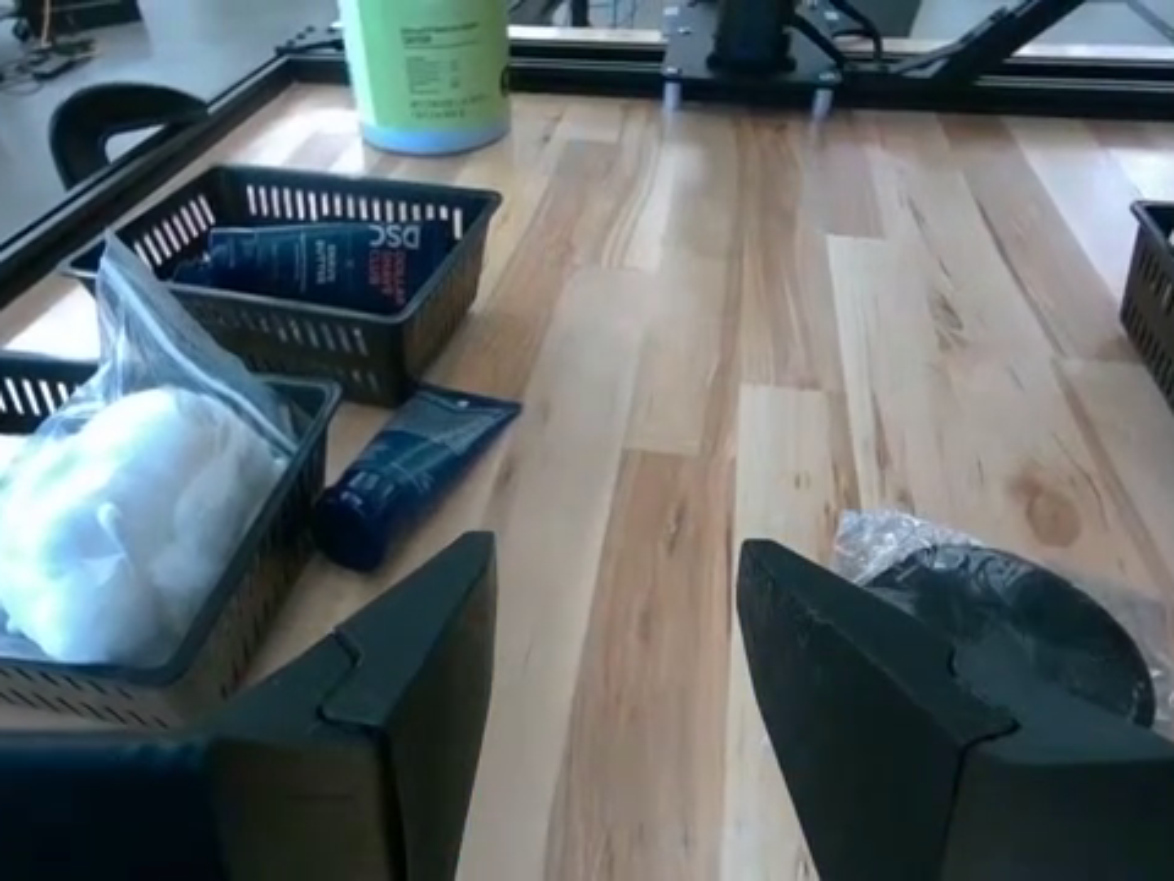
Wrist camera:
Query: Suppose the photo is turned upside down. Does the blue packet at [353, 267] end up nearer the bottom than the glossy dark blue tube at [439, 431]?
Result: Yes
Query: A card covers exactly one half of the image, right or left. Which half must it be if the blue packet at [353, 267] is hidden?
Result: Left
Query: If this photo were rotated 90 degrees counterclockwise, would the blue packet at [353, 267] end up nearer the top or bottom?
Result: Bottom
